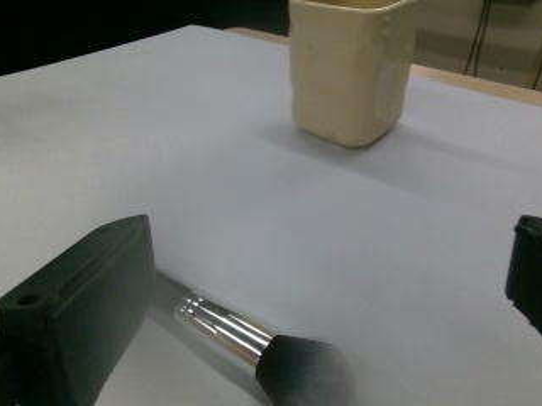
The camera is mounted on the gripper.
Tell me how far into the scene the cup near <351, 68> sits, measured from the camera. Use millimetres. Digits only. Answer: 257
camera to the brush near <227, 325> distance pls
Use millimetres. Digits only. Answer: 178
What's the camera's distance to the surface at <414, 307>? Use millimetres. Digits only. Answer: 186
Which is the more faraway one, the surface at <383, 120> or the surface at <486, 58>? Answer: surface at <486, 58>
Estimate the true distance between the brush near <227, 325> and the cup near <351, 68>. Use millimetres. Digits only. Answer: 190
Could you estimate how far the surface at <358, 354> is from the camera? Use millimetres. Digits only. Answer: 169
